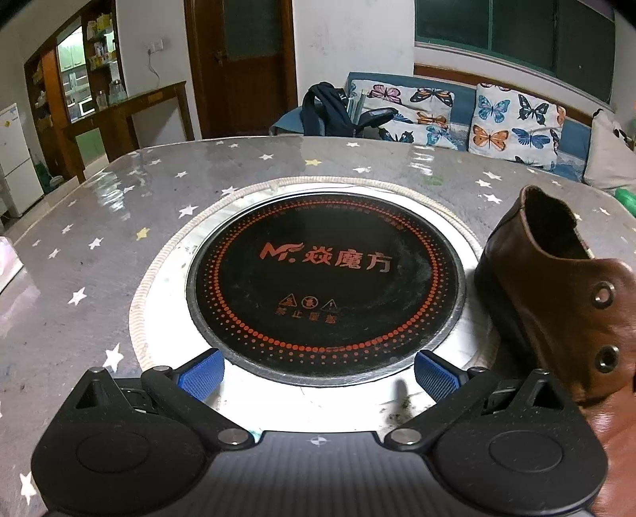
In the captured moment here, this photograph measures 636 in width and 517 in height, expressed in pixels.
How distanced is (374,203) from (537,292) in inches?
8.39

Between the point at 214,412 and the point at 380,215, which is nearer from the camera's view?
the point at 214,412

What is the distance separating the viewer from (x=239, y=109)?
2.064 metres

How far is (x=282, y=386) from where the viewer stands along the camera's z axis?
161mm

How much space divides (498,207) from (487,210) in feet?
0.073

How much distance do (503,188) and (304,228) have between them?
0.286 metres

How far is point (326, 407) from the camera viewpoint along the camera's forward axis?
0.150 meters

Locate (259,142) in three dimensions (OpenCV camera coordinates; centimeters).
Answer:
(-10.6, -24.5, 47.7)

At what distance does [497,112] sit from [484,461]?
1.798 meters

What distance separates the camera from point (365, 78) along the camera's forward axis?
56.32 inches

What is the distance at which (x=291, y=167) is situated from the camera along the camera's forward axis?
382 millimetres

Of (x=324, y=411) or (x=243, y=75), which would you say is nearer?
(x=324, y=411)

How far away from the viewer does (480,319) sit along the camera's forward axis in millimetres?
190

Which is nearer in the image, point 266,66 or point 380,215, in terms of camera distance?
point 380,215

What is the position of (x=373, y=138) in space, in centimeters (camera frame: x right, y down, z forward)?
(25.9, -68.3, 128.8)

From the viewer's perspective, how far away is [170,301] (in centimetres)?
21.2

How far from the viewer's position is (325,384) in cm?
16.1

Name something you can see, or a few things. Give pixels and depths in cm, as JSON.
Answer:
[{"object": "tabletop", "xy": [99, 222], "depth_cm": 31.5}, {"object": "round black cooktop", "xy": [324, 288], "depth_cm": 21.9}, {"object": "dark wooden door", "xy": [242, 67], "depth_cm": 181.1}]
